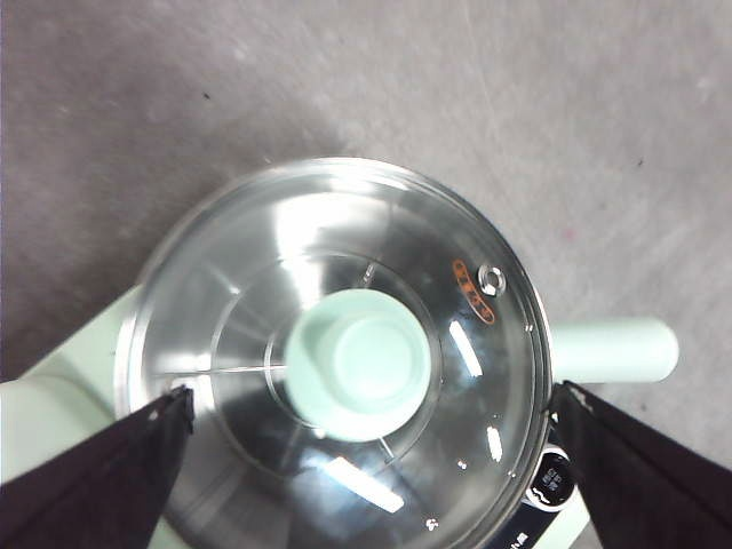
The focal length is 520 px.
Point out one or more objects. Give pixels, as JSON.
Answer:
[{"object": "glass lid", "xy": [343, 355]}]

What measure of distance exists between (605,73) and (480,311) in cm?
30.4

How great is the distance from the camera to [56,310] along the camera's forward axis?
0.30 metres

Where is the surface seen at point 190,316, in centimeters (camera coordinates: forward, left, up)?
(19.8, 7.0, -1.6)

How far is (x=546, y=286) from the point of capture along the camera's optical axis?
37.2cm

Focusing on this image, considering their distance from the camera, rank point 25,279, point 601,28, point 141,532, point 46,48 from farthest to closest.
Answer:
point 601,28 > point 46,48 > point 25,279 > point 141,532

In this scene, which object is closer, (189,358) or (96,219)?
(189,358)

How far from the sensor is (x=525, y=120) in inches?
15.43

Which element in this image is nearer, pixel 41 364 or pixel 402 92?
pixel 41 364

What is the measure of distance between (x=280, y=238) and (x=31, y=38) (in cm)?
25.4

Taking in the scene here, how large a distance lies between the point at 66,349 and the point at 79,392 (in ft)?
0.09

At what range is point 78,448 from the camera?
0.302 feet

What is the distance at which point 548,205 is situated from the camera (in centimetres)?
38.3

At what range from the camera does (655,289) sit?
1.277 ft

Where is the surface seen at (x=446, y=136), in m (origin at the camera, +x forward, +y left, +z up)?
(0.377, -0.052, 0.100)

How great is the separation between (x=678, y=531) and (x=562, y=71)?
0.40m

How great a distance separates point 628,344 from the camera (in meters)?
0.24

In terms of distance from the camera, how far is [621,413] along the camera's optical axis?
0.334 ft
